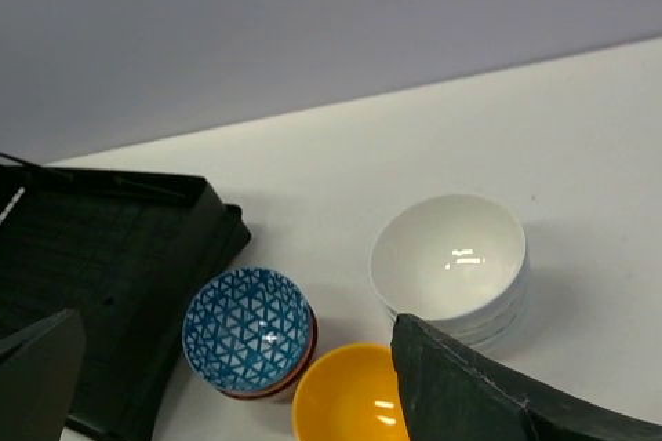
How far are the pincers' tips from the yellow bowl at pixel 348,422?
13.3 inches

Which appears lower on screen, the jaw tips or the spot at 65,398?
the spot at 65,398

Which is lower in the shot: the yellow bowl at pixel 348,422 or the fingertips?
the yellow bowl at pixel 348,422

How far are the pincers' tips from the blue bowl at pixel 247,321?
15.0 inches

